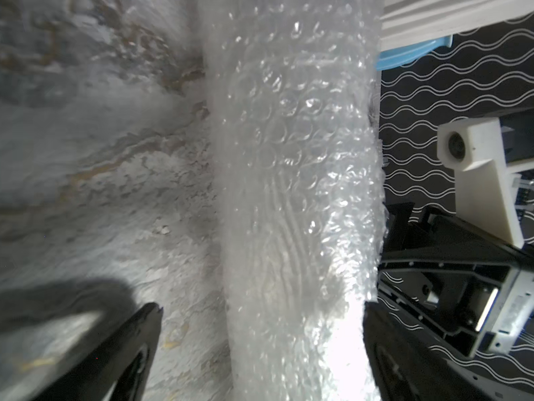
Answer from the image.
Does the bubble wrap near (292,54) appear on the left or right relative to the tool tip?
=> right
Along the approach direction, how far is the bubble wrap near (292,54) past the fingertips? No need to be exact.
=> ~4 cm
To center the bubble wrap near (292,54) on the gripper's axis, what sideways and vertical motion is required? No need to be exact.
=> right 1 cm; up 9 cm
